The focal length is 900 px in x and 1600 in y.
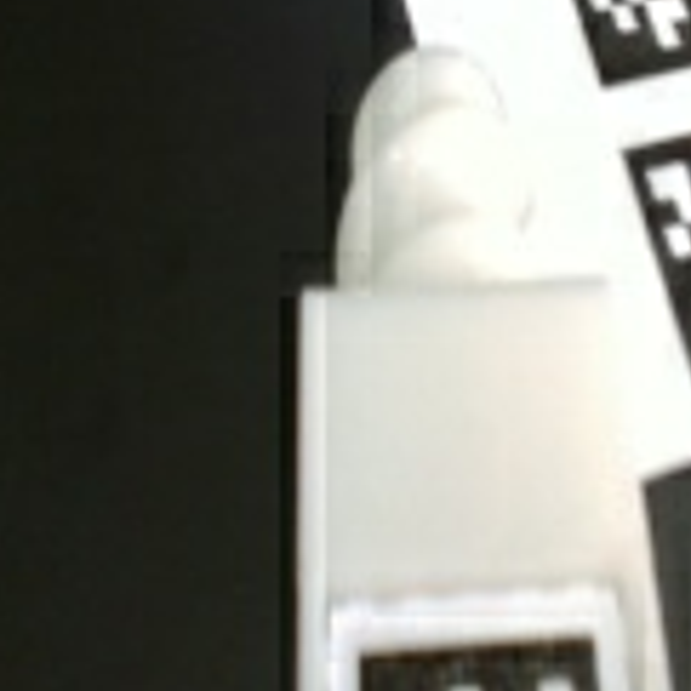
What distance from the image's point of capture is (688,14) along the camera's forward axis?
275 millimetres

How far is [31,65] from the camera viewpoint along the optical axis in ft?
0.783

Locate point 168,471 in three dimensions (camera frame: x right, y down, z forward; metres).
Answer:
(-0.039, 0.016, 0.202)

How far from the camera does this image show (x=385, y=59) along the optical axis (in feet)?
0.830

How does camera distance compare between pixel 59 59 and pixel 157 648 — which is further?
pixel 59 59

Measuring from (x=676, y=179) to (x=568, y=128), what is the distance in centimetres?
3.2

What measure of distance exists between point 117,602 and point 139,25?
96 mm

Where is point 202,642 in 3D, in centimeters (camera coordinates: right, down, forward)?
(-2.9, 3.5, 19.0)

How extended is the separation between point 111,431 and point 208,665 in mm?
39

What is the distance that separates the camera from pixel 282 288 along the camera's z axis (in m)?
0.223

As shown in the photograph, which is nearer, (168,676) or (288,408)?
(168,676)

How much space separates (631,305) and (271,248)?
3.70 inches

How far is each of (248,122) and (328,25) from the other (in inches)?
1.24

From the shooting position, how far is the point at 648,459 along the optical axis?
0.711 ft

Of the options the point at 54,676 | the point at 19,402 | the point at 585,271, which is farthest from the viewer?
the point at 585,271

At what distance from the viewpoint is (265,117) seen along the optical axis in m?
0.241

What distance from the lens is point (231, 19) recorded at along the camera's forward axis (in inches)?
9.92

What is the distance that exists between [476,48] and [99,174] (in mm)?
105

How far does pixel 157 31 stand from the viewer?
9.74 inches

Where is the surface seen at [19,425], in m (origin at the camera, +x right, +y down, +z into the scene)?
(-0.070, 0.010, 0.203)

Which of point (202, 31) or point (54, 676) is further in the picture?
point (202, 31)

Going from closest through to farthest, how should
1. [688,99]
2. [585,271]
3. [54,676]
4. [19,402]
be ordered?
[54,676]
[19,402]
[585,271]
[688,99]

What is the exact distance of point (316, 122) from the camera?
242mm
